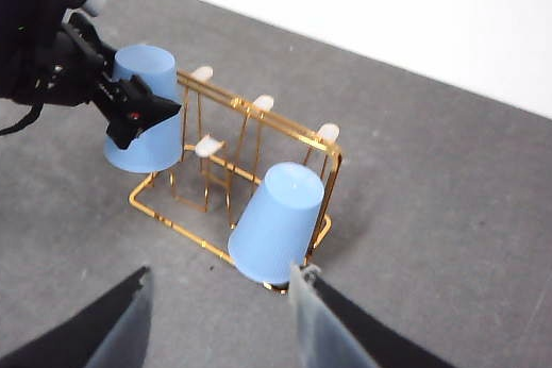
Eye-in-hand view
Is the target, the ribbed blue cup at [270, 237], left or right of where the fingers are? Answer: Right.
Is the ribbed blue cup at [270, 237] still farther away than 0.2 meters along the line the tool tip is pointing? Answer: Yes.
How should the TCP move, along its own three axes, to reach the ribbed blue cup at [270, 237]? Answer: Right: 0.038 meters, down: 0.133 meters, forward: 0.280 meters.
